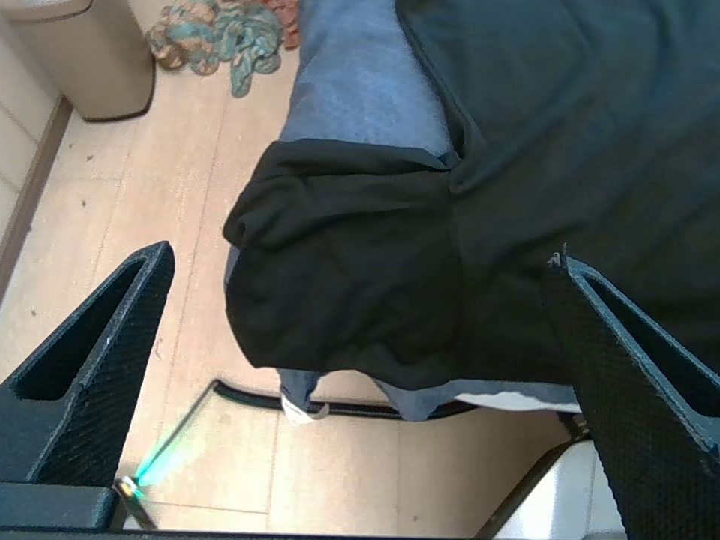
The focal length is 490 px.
What's the depth to the point at (575,278) in cm?

10.2

Say the depth of the point at (148,58). Use cm.

111.1

Is the point at (151,517) in excess of 60cm from the lens?

Yes

Along the viewing direction, how far away is the point at (209,285) in cm?

96.4

Distance of the point at (0,230) from camera < 150cm?

Yes

camera to the point at (22,495) longer than camera to the point at (383,72)?

No

